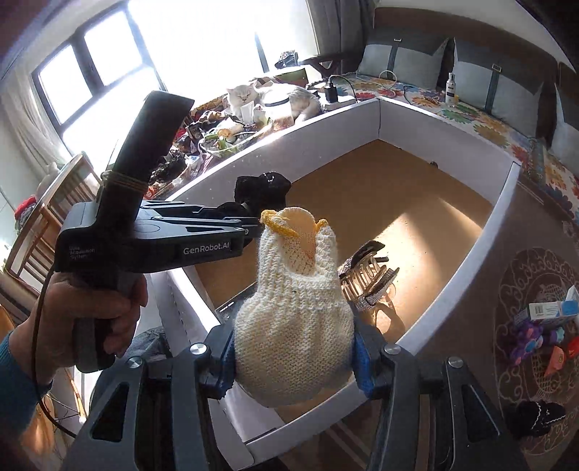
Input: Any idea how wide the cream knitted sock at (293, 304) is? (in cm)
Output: 5.0cm
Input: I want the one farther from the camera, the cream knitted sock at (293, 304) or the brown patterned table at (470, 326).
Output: The brown patterned table
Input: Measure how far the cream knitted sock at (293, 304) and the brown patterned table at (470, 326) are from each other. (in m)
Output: 0.235m
